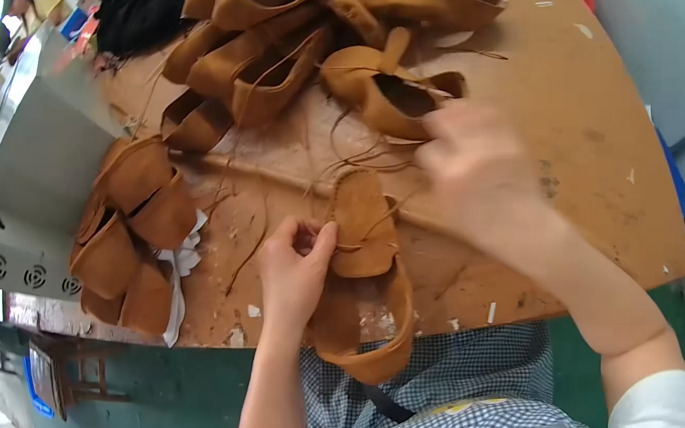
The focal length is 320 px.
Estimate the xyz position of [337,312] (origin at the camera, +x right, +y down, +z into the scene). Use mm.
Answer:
(-8, 108, 344)

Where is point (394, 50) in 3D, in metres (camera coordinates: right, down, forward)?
(0.060, -0.219, 0.382)

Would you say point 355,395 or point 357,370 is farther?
point 355,395

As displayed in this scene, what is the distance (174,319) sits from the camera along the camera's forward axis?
390 mm

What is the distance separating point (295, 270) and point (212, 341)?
192mm

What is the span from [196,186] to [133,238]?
0.13m

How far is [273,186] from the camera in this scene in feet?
1.35

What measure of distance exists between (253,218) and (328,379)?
27.5 cm

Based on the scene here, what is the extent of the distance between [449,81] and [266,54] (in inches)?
9.93

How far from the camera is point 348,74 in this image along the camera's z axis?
387 millimetres

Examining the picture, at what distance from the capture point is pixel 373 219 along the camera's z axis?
34.3cm

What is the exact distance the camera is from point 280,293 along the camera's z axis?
0.30 metres

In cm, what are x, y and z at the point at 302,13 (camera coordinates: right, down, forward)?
(-7.6, -30.7, 42.1)

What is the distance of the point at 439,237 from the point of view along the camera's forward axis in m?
0.36

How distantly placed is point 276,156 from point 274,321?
228 mm

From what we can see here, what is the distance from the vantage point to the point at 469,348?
0.40 metres

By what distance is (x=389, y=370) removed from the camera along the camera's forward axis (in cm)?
28.8

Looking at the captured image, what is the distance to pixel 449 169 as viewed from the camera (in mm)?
238

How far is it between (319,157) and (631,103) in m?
0.52

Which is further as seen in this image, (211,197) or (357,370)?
(211,197)
